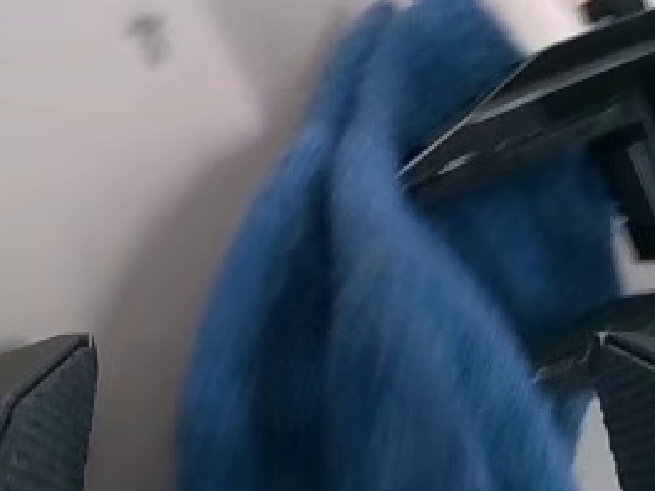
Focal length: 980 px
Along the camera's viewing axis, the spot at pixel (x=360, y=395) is 11.0 cm out.
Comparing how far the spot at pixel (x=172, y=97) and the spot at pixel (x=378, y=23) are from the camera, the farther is the spot at pixel (x=378, y=23).
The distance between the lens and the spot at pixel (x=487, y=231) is 17.9 cm.
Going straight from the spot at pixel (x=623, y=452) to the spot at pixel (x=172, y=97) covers 7.2 cm.
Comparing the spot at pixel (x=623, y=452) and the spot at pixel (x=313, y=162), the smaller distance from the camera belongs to the spot at pixel (x=623, y=452).
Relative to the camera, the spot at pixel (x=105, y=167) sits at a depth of 11.4 cm.
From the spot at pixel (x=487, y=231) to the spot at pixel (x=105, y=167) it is 8.5 cm.
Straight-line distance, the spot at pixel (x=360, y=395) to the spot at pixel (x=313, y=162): 3.9 cm.
